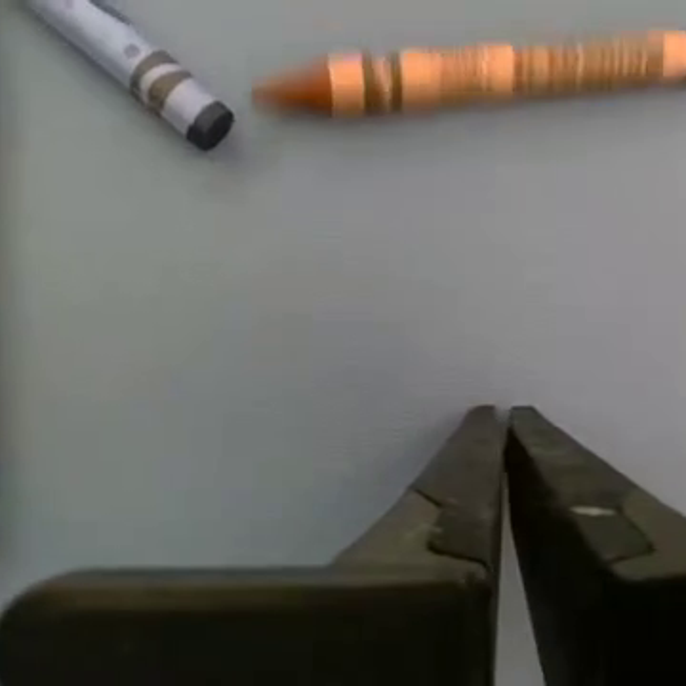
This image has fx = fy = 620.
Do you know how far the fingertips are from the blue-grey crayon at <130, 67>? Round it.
0.08 meters
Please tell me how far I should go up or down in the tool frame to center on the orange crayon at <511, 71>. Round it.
0.06 meters up
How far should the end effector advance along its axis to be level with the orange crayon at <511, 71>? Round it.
0.02 meters
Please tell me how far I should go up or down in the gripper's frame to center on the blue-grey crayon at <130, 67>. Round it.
0.06 meters up
